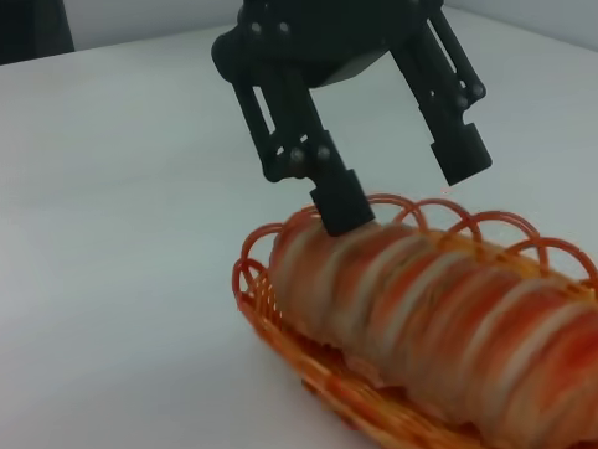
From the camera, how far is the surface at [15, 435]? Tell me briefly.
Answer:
Roughly 29.5 cm from the viewpoint.
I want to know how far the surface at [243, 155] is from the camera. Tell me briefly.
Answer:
Around 52.6 cm.
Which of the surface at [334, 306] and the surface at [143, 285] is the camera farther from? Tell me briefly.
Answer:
I think the surface at [143, 285].
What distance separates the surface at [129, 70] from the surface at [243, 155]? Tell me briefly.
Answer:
I get 28.2 cm.
